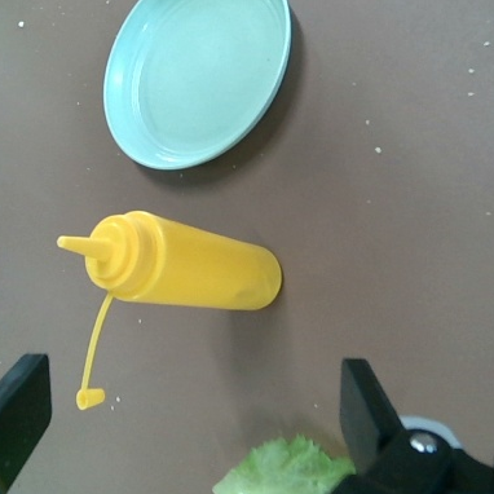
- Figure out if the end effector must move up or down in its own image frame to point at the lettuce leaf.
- Down
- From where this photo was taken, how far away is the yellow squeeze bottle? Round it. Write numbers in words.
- Twenty-five centimetres
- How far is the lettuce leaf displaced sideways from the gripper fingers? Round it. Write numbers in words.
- Right four centimetres
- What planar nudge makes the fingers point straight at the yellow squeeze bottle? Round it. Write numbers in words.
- Left three centimetres, up one centimetre
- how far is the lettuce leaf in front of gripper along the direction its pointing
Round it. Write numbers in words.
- Thirteen centimetres
